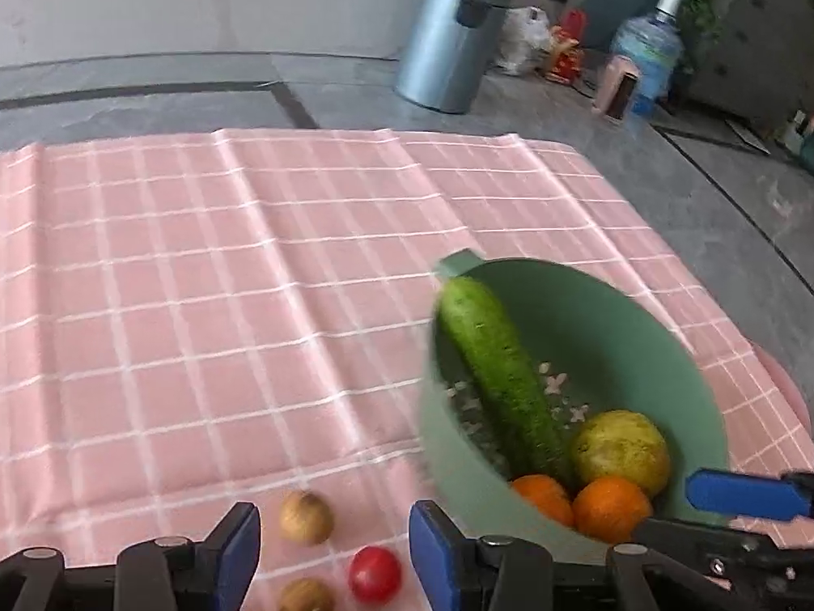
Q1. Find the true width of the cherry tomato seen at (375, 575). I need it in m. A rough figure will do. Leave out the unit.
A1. 0.03

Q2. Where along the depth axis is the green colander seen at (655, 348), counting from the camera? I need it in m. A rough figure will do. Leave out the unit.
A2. 0.36

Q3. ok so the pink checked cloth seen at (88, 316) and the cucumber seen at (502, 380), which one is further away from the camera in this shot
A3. pink checked cloth

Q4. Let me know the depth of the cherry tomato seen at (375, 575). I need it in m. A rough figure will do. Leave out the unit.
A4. 0.27

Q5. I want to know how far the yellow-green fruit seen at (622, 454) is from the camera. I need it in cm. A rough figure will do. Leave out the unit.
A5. 31

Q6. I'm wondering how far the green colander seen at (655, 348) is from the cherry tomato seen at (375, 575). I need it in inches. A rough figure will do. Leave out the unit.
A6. 9

